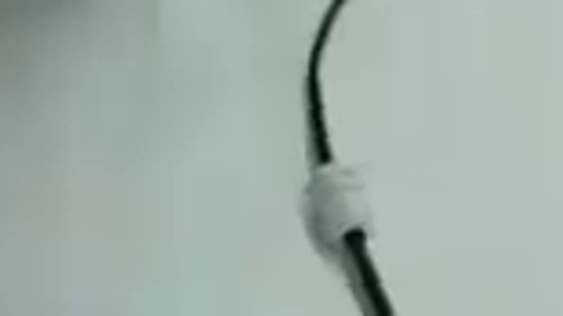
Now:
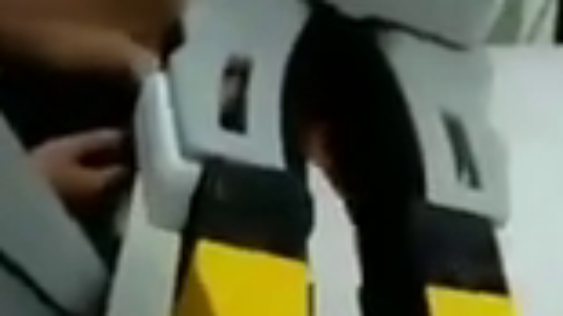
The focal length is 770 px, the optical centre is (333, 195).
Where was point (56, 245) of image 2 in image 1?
out of view
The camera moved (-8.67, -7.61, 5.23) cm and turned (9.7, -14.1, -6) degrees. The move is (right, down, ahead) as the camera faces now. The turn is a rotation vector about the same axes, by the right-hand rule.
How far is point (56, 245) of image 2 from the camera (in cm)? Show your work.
Same point in image 1: out of view, so can't triangulate
Estimated depth ≈ 37.8 cm
